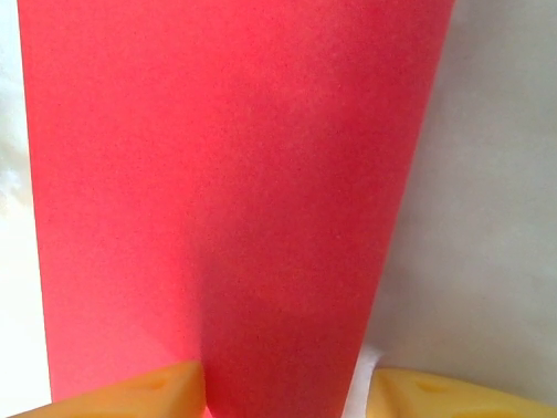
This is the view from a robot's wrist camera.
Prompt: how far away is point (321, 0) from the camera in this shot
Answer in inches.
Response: About 2.4 inches.

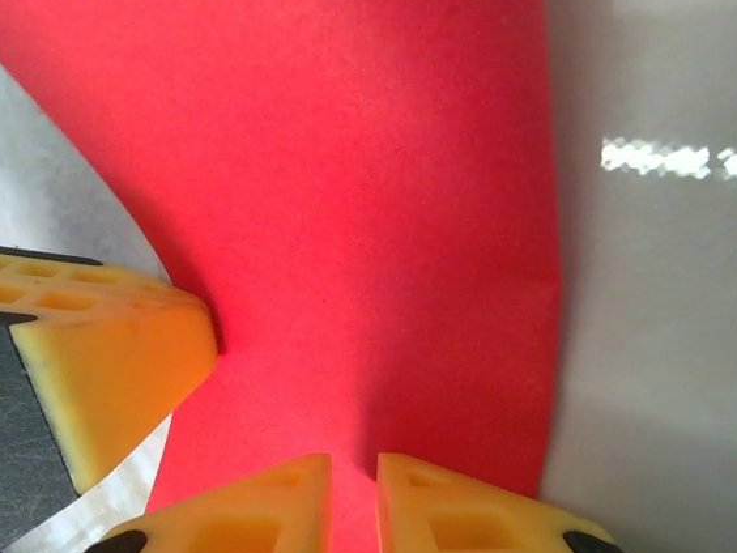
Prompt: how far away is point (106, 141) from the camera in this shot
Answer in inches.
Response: About 4.9 inches.

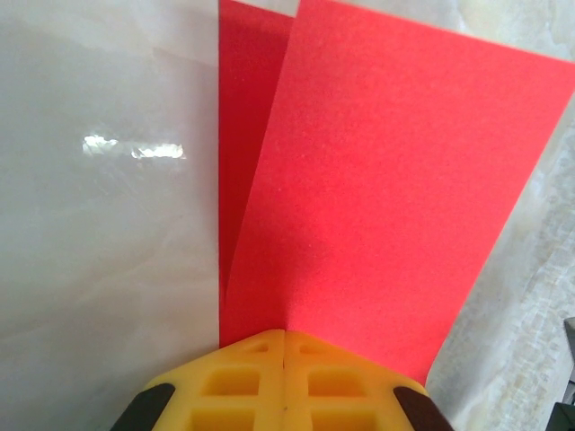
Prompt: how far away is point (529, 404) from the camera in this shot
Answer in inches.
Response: About 13.5 inches.

